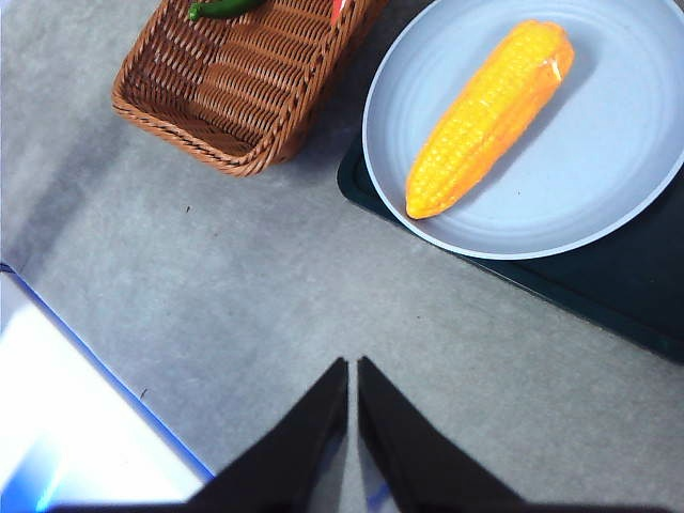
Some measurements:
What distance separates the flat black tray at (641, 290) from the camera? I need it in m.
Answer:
0.266m
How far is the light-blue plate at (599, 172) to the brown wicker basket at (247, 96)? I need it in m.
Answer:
0.279m
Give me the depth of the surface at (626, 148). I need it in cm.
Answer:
28.3cm
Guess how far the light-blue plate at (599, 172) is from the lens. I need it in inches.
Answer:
11.3in
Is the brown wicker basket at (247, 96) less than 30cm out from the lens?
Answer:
No
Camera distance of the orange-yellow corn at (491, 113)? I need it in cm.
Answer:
27.9cm
